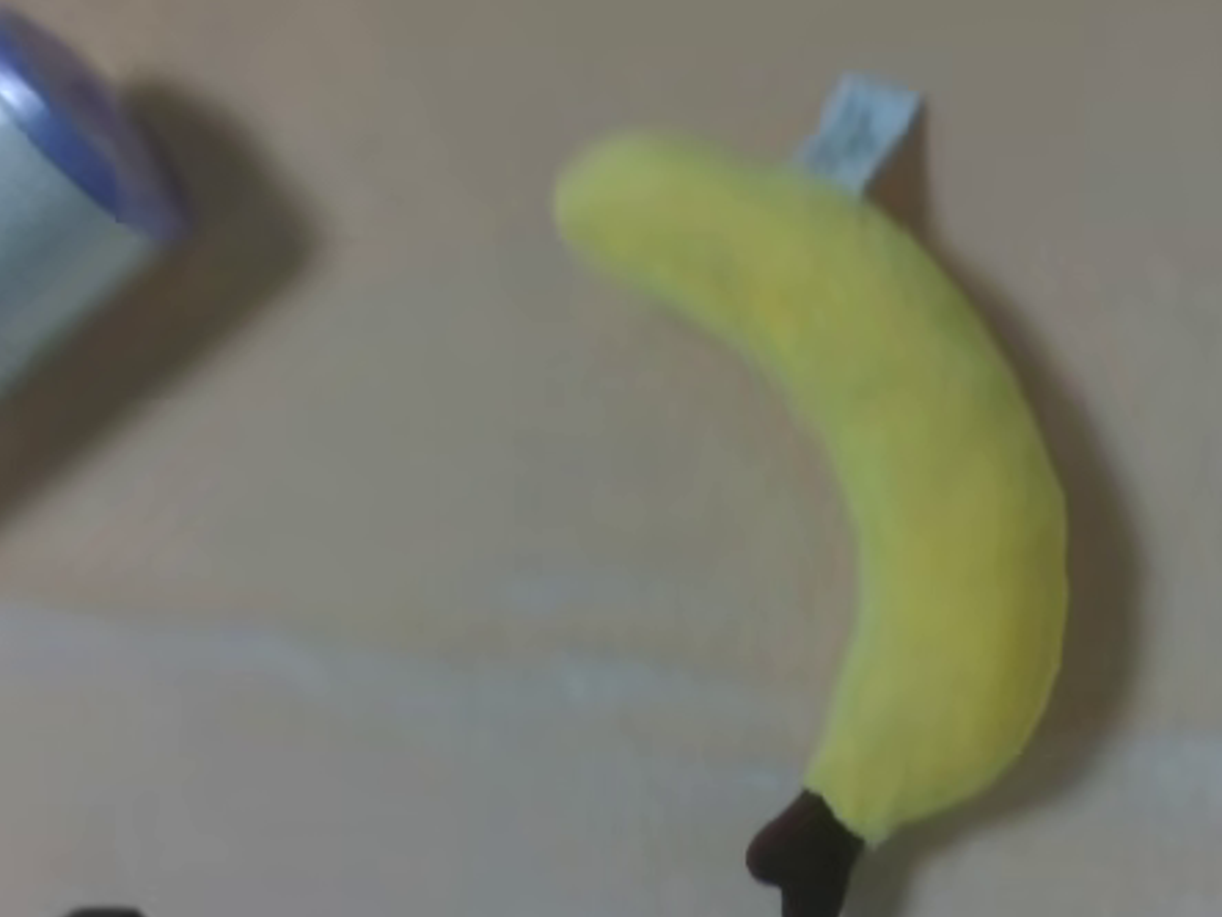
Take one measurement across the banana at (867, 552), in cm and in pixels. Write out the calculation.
Actual size ≈ 14.4 cm
Endpoints: (754, 166), (943, 810)
Size in the image = √((943 − 754)² + (810 − 166)²) = 671 px
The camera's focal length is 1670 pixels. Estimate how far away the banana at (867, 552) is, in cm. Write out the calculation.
Depth = focal length × actual size ÷ size in the image = 1670 × 14.4 ÷ 671 = 35.8 cm
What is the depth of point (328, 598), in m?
0.399
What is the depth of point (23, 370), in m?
0.408
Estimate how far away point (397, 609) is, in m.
0.397
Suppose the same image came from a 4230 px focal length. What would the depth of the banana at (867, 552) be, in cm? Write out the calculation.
Depth = focal length × actual size ÷ size in the image = 4230 × 14.4 ÷ 671 = 90.8 cm
